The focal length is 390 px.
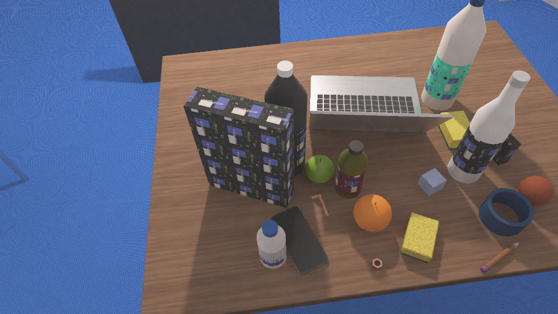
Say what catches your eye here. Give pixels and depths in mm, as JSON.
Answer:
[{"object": "sponge", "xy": [420, 237], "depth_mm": 810}, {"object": "block", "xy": [431, 182], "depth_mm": 878}, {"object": "bottle", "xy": [454, 56], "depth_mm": 921}]

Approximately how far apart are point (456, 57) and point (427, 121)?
0.614 ft

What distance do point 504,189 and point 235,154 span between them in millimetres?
594

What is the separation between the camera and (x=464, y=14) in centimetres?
86.6

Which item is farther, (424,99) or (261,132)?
(424,99)

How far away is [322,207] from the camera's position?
2.922 ft

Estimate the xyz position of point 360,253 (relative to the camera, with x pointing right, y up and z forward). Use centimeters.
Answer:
(17.4, -20.6, 82.5)

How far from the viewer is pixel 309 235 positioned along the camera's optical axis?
0.84 metres

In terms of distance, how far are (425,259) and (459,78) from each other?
0.47 metres

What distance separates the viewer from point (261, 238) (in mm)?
735

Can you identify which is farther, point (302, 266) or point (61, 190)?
point (61, 190)

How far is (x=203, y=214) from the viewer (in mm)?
893

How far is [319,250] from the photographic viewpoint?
822mm

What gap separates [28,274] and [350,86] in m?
1.64

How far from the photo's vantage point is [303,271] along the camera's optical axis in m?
0.80

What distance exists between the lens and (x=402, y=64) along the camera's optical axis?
118.1 cm

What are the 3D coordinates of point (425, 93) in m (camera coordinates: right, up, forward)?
(0.402, 0.174, 1.062)

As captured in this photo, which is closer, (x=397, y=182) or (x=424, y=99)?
(x=397, y=182)
